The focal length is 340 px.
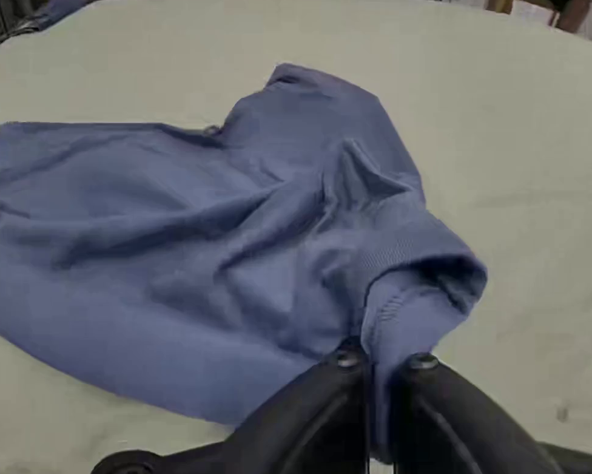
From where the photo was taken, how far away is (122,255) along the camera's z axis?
0.822 ft

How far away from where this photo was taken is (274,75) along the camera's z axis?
1.225 feet

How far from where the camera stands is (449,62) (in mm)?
477

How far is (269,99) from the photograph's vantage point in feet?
1.145

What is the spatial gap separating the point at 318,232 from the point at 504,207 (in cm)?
19.1

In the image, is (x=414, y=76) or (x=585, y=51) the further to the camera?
(x=585, y=51)

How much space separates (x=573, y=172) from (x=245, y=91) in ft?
1.438

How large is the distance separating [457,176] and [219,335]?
0.268 meters

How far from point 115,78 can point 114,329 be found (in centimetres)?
47.6

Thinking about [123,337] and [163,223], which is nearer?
[123,337]

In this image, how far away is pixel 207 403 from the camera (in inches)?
7.44

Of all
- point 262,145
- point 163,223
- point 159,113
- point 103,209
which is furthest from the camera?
point 159,113

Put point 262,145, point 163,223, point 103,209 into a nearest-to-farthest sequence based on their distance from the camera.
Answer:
point 163,223 → point 103,209 → point 262,145

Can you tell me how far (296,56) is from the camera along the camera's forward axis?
1.643 feet

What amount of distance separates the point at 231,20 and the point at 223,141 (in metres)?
0.471

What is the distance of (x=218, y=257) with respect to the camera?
22.2 cm

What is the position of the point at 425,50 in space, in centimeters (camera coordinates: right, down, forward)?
(21.3, -32.1, 50.3)

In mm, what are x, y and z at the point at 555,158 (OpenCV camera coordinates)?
(311, -90, 326)

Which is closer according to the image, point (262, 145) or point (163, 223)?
point (163, 223)

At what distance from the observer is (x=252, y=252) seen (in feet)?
0.711

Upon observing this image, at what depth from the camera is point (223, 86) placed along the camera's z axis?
45.4cm

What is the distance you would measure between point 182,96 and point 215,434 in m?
0.412

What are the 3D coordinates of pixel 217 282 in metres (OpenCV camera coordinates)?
(-0.052, 0.030, 0.225)
